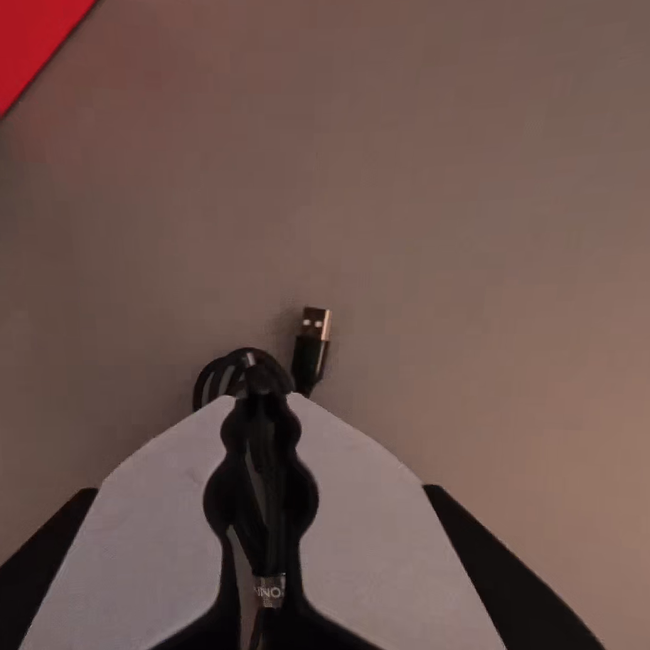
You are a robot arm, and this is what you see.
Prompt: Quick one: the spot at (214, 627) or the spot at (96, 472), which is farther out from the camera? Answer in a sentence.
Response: The spot at (96, 472), it's more distant.

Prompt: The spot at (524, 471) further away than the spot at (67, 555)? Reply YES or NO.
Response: YES

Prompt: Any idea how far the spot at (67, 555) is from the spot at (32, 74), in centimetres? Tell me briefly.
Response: Roughly 29.5 cm in a straight line.

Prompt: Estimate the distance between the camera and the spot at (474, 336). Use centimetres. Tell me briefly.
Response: Depth: 21.8 cm.

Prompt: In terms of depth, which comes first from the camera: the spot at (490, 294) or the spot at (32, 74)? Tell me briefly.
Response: Closer: the spot at (490, 294)

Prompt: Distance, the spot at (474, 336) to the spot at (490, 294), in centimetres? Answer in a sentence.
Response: The distance is about 1.8 cm.

